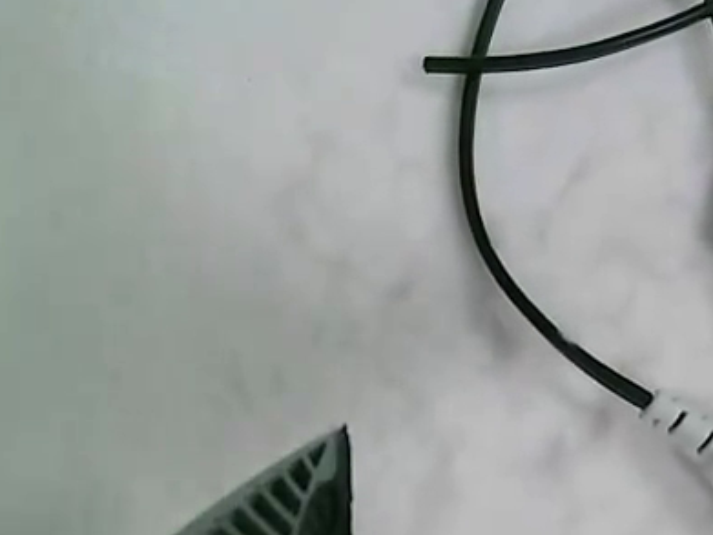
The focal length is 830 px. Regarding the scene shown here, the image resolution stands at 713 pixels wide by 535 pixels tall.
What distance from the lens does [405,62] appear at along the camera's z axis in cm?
19.4

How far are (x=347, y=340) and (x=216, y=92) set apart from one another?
0.214 feet

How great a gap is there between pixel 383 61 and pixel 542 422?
9.0 cm

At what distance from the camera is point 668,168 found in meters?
0.19

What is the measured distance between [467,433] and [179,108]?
0.10 meters

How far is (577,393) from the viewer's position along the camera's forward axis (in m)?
0.18

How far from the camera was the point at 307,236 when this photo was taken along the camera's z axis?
0.606 feet

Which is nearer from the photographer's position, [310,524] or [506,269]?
[310,524]

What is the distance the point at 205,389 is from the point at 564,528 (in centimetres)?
8.2

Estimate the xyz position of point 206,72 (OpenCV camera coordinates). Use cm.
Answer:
(-3.4, -4.5, 19.4)

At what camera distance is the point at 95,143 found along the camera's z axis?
0.19 m

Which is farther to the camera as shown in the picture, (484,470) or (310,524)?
(484,470)

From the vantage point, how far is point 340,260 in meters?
0.18

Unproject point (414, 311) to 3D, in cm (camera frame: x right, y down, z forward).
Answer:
(1.3, 1.0, 18.1)

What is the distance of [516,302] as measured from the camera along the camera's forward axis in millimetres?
178

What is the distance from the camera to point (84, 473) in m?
0.17

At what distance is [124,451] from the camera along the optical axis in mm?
175

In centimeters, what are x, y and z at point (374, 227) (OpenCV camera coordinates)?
(0.4, -0.9, 18.5)

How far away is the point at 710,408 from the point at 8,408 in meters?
0.15

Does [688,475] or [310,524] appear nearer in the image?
[310,524]
